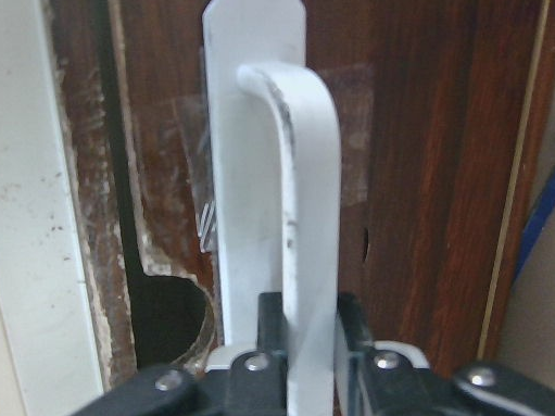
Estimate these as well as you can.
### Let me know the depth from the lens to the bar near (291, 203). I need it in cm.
Close to 12.2 centimetres.

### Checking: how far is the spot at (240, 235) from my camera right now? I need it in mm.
149 millimetres or so.

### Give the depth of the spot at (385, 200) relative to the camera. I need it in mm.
I'd estimate 210 millimetres.

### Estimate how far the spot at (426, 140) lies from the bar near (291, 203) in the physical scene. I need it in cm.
It comes to 10.7 centimetres.

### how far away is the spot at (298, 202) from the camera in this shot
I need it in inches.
4.8 inches or so.

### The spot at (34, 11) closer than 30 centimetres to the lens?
Yes.

